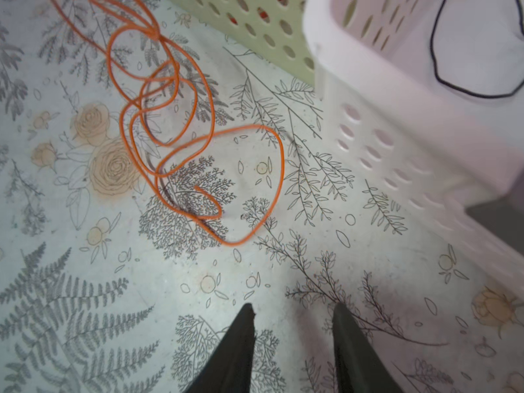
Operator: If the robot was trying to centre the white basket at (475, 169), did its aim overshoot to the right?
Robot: no
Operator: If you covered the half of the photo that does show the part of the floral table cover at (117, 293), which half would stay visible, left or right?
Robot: right
